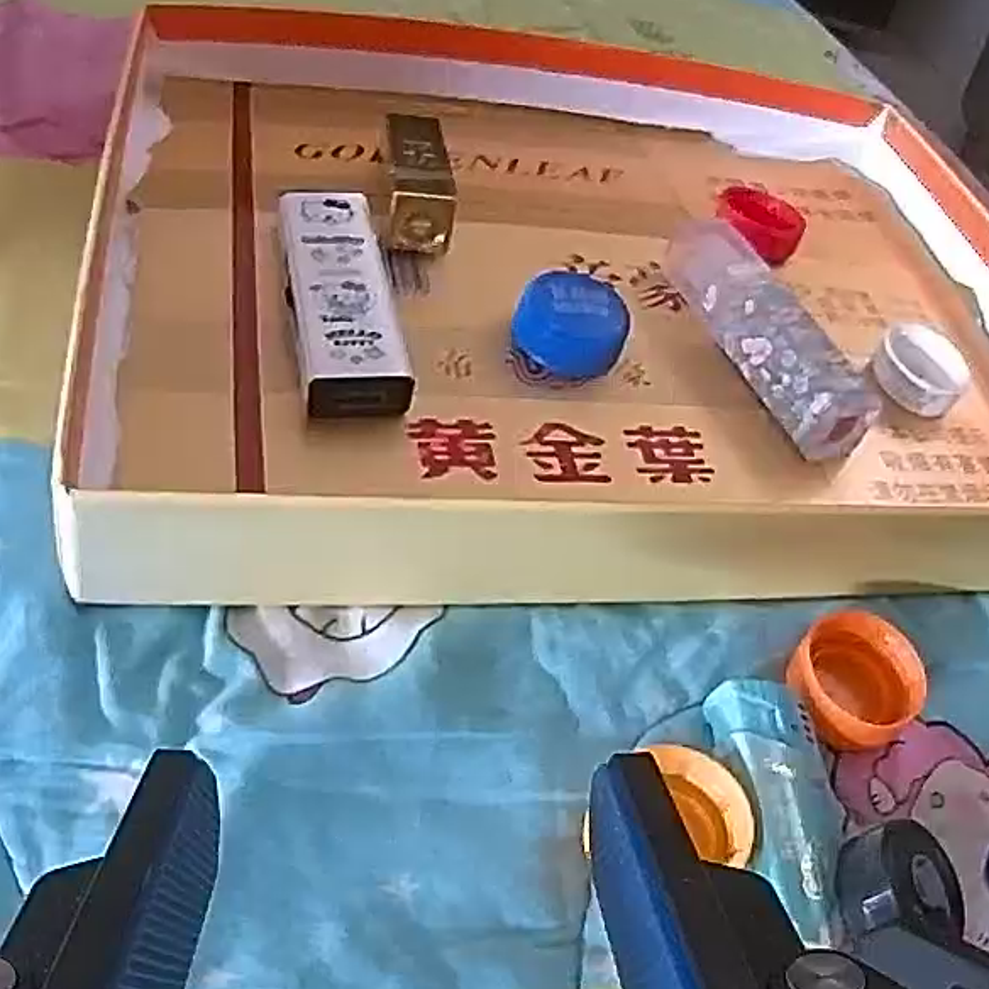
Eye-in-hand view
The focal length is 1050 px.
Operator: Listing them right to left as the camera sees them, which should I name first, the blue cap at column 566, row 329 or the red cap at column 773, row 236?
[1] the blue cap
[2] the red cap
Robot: 2
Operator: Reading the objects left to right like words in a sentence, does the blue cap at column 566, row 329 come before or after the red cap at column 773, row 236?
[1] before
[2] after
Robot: 1
